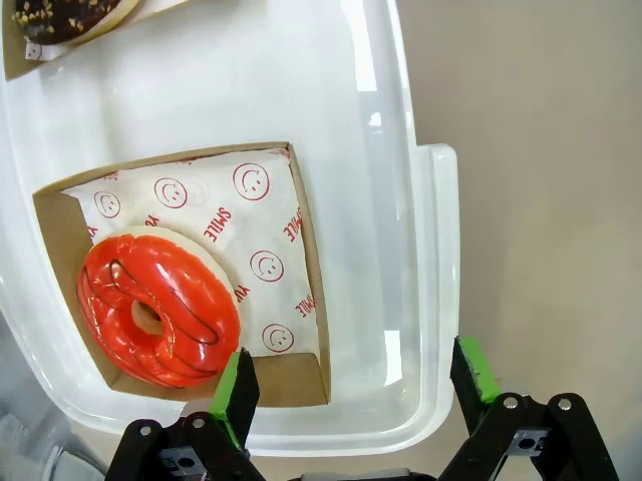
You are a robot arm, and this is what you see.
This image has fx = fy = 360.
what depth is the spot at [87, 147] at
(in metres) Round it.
Looks like 0.16 metres.
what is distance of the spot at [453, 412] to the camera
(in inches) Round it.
It's roughly 9 inches from the lens.
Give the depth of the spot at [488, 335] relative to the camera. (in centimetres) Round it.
The camera is 20 centimetres from the spot at [488, 335].
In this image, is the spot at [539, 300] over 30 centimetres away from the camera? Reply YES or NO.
NO
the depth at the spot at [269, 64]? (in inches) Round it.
Around 6 inches.
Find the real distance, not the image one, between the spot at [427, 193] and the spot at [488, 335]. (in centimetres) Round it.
Just about 11 centimetres.
